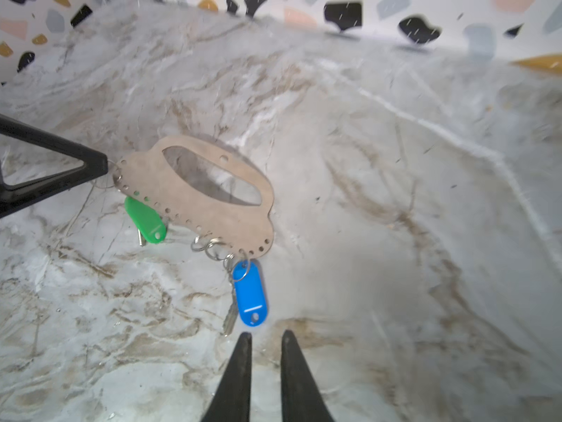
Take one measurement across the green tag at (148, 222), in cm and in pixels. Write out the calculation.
Physical size ~ 4.3 cm
Opposite edges: (131, 198), (161, 240)
Size in pixels = sqrt((161 - 131)**2 + (240 - 198)**2) = 52 px
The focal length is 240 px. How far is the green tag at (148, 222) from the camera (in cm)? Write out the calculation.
Distance from the camera = focal length * physical size / size in pixels = 240 * 4.3 / 52 = 19.8 cm
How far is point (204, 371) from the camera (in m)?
0.177
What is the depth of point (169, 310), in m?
0.200
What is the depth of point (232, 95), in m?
0.301
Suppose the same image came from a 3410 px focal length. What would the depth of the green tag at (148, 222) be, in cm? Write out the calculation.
Distance from the camera = focal length * physical size / size in pixels = 3410 * 4.3 / 52 = 282.0 cm
